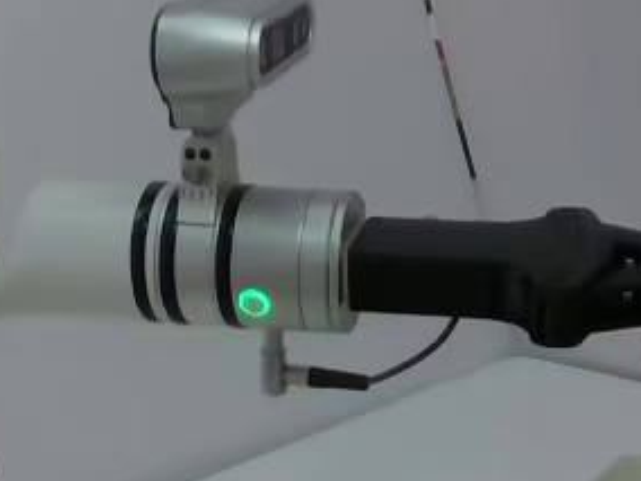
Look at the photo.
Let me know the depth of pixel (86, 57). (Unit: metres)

That's 0.891 m.

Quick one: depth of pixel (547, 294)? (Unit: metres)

Estimated at 0.500 m.

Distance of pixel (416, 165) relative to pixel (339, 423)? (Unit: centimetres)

Just about 19.5 cm.

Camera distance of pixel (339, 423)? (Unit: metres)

0.993 m.

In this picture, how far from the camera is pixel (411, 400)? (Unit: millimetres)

Its depth is about 1003 mm.

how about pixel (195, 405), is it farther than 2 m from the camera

no

